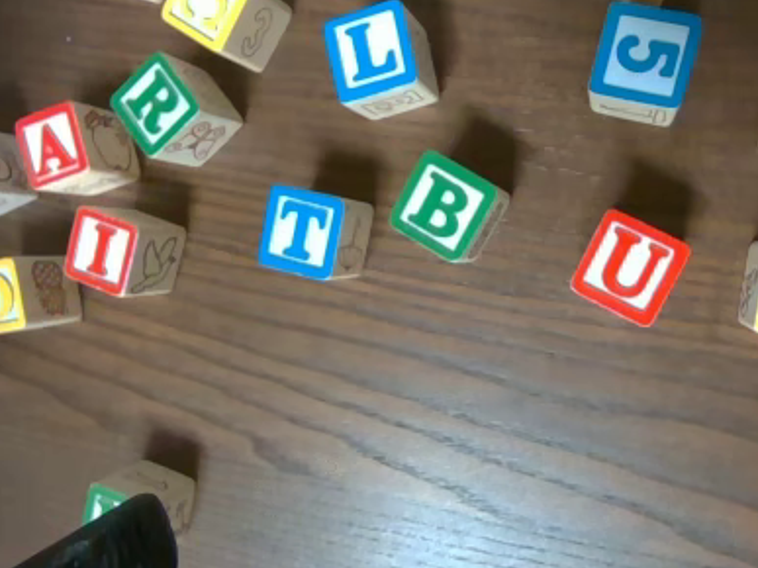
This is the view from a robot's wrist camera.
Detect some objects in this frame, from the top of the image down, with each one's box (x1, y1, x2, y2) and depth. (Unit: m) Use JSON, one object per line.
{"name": "wooden alphabet block", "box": [323, 0, 439, 119], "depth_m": 0.220}
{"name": "wooden alphabet block", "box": [590, 2, 701, 127], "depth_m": 0.202}
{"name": "wooden alphabet block", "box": [112, 53, 243, 166], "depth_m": 0.239}
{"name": "wooden alphabet block", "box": [16, 102, 141, 196], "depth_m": 0.251}
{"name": "wooden alphabet block", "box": [392, 151, 509, 262], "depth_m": 0.219}
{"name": "wooden alphabet block", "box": [257, 184, 374, 280], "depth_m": 0.231}
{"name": "wooden alphabet block", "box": [65, 208, 186, 298], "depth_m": 0.249}
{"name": "wooden alphabet block", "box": [570, 210, 691, 327], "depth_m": 0.208}

